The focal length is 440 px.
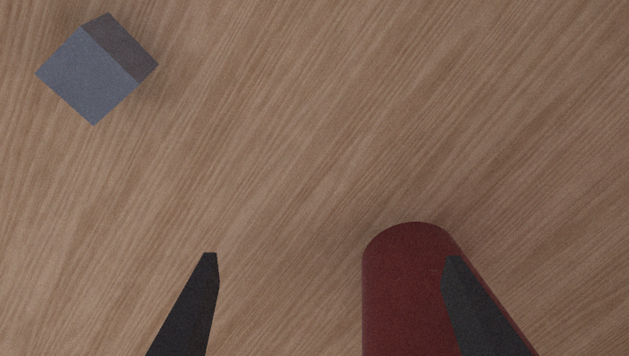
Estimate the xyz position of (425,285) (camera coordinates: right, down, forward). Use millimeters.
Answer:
(52, 51, 211)

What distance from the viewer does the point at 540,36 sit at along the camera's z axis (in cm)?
21.3

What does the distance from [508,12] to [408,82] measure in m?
0.054

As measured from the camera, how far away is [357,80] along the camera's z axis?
0.724 feet

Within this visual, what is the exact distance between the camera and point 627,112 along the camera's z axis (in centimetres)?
23.5

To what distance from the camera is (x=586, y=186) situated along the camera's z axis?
0.844 feet

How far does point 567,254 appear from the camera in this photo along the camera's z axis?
28.2 cm

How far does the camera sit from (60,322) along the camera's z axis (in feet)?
0.981

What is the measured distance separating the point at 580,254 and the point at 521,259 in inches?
1.44

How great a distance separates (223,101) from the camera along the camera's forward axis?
22.3 cm

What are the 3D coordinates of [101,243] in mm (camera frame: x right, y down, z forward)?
(-130, 40, 266)

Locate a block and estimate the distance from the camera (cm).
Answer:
[96,68], 18.2 cm

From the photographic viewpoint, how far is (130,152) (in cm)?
23.6

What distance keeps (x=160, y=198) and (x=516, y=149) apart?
0.200 meters

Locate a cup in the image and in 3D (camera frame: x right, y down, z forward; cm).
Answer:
[414, 314], at (4.4, 6.1, 19.7)

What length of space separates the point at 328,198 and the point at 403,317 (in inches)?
3.22
